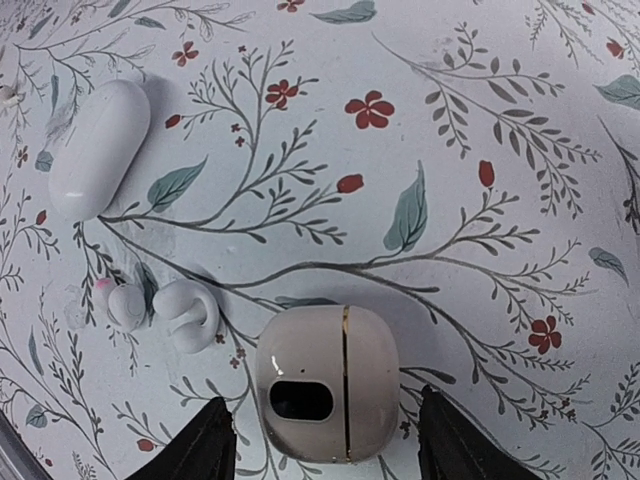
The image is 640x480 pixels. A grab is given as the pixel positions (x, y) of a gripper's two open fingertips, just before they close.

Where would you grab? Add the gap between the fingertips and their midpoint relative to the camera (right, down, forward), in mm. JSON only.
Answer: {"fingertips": [[58, 217], [163, 74]], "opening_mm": 88, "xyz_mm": [-101, -42, 133]}

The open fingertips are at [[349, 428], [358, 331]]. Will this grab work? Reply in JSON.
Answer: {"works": false, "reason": "too_narrow"}

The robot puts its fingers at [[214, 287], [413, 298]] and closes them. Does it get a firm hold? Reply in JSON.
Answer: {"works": false, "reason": "slips"}

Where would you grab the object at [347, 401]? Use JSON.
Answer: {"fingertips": [[239, 373], [432, 379]]}

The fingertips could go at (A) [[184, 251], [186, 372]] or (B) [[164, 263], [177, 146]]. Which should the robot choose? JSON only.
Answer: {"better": "A", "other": "misses"}

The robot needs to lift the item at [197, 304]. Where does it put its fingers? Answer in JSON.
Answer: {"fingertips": [[161, 241], [226, 393]]}

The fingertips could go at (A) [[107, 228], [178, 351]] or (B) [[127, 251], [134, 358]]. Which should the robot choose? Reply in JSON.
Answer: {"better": "B", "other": "blocked"}

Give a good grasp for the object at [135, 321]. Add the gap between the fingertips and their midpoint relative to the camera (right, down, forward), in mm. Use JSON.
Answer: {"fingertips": [[118, 252], [133, 357]], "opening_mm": 45, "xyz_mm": [-84, 28, 126]}

